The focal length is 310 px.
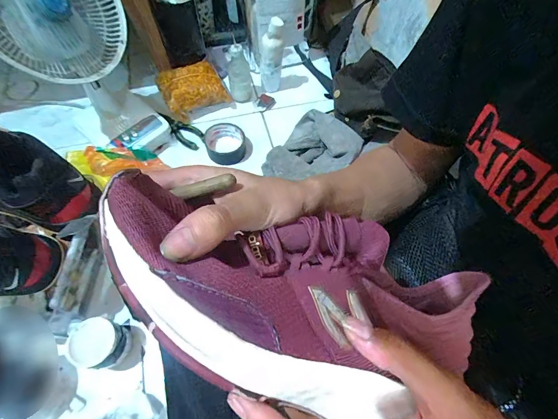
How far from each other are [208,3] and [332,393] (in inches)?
36.28

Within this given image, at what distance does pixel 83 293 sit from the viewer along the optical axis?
0.497m

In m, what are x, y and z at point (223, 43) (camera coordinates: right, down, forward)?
(-0.146, -0.437, 0.806)

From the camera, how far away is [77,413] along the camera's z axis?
0.434 metres

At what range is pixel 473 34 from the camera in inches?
9.85

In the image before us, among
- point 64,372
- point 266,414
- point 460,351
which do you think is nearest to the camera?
point 266,414

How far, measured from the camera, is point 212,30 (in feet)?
2.694

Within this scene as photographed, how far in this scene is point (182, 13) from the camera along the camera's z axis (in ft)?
2.119

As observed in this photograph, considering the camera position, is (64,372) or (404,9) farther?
(404,9)

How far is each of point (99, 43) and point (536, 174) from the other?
64.9 cm

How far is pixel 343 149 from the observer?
604mm

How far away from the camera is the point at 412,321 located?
0.197 meters

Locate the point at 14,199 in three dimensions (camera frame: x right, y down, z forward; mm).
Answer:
(-333, -13, 385)

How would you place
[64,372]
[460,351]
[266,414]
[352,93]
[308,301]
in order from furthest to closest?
1. [352,93]
2. [64,372]
3. [460,351]
4. [308,301]
5. [266,414]

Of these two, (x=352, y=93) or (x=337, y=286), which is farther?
(x=352, y=93)

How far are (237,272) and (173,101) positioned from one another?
0.593 meters

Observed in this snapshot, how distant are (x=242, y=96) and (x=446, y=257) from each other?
589mm

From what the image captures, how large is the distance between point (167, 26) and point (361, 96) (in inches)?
17.47

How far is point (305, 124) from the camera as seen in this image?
2.171ft

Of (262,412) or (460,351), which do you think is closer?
(262,412)

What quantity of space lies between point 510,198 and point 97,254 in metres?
0.570

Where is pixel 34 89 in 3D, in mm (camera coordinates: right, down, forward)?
(-545, -268, 681)

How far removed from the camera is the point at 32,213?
1.331ft
